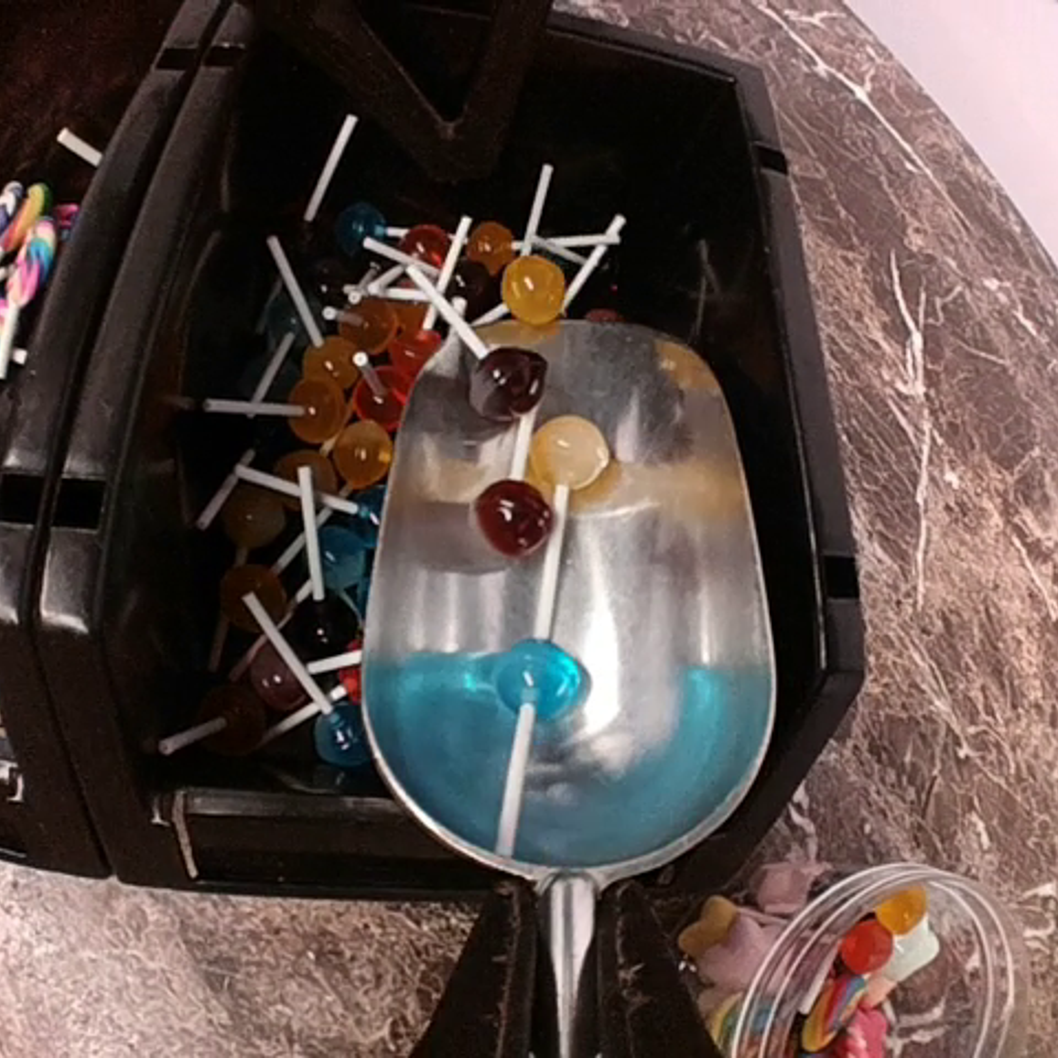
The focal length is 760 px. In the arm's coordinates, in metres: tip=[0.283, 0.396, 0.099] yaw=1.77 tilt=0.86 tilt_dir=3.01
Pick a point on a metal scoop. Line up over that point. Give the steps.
Metal scoop: pixel (653, 759)
Going straight down, the gripper lands at: (563, 913)
Gap right in the image ≈ 0.013 m
Gap up in the image ≈ 0.022 m
Image right, in the arm's axes = (cos(yaw), sin(yaw)) = (cos(1.77), sin(1.77)) = (-0.198, 0.980)
Image up, in the arm's axes = (-sin(yaw), cos(yaw)) = (-0.980, -0.198)
Move = gap right × image right + gap up × image up = 0.013 × (-0.198, 0.980) + 0.022 × (-0.980, -0.198) = (-0.024, 0.008) m
Goal = tip + move = (0.283, 0.396) + (-0.024, 0.008) = (0.259, 0.404) m
Distance to move = √((-0.024)² + 0.008²) = 0.025 m
Lined up before moving (within 0.02 m)? 0.025 ≥ 0.02, so no
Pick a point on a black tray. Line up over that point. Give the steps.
Black tray: pixel (657, 133)
Going straight down, the gripper lands at: (563, 913)
Gap right in the image ≈ 0.027 m
Gap up in the image ≈ 0.162 m
Image right, in the arm's axes = (cos(yaw), sin(yaw)) = (cos(1.77), sin(1.77)) = (-0.198, 0.980)
Image up, in the arm's axes = (-sin(yaw), cos(yaw)) = (-0.980, -0.198)
Move = gap right × image right + gap up × image up = 0.027 × (-0.198, 0.980) + 0.162 × (-0.980, -0.198) = (-0.164, -0.006) m
Goal = tip + move = (0.283, 0.396) + (-0.164, -0.006) = (0.119, 0.390) m
Distance to move = √((-0.164)² + (-0.006)²) = 0.164 m
Lined up before moving (within 0.02 m)? 0.164 ≥ 0.02, so no
